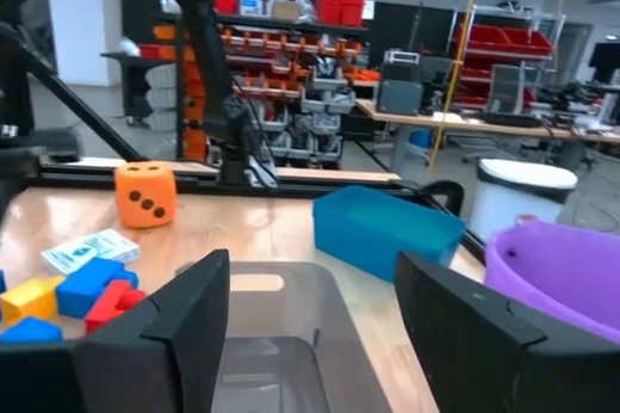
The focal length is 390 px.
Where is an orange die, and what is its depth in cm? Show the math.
Position in the image: (144, 192)
Opposite edges: (144, 162), (148, 227)
Size in pixels = √((148 − 144)² + (227 − 162)²) = 65 px
Real size ≈ 9.6 cm
Depth = focal length × real size ÷ size in pixels = 390 × 9.6 ÷ 65 = 57.6 cm
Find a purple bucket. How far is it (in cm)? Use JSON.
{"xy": [575, 276], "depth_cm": 34.8}
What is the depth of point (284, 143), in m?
2.354
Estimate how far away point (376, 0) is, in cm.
436.3
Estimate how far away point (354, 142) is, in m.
3.985
